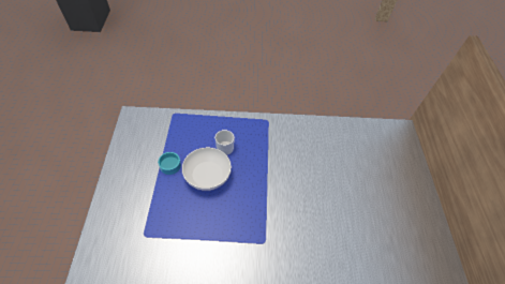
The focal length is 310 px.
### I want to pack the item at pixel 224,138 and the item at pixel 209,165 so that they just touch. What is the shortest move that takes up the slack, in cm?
1 centimetre

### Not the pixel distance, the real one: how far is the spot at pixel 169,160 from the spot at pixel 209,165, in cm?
10 centimetres

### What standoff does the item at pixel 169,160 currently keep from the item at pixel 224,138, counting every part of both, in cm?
9 centimetres

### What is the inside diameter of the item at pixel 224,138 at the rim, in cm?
4 centimetres

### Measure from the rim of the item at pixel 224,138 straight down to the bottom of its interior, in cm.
4 centimetres

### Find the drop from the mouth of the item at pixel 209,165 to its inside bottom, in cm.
3 centimetres

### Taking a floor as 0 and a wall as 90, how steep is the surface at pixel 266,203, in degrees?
5 deg

